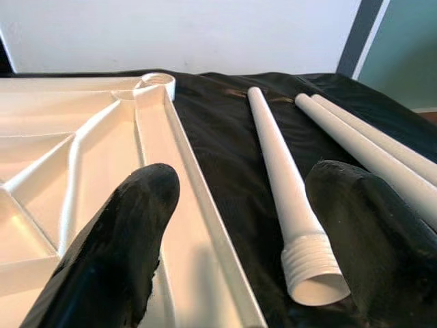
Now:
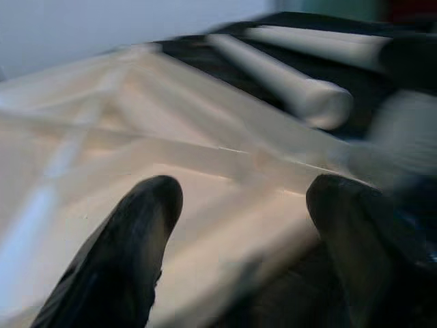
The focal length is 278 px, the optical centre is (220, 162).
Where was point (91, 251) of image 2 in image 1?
on the gripper
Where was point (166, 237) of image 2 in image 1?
on the gripper
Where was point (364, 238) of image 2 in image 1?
on the gripper
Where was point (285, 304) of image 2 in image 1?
out of view
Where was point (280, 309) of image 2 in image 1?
out of view
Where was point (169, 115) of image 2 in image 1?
hidden
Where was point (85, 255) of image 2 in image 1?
on the gripper
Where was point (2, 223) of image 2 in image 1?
out of view
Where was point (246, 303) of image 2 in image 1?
out of view
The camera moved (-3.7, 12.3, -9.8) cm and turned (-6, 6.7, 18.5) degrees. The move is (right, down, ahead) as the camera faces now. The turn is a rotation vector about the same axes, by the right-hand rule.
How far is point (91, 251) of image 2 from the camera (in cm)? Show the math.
Match in image 1: it moves with the camera, so can't triangulate
Depth by eye ≈ 6.1 cm
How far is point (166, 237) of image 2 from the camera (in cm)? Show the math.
Match in image 1: it moves with the camera, so can't triangulate
Depth by eye ≈ 9.0 cm
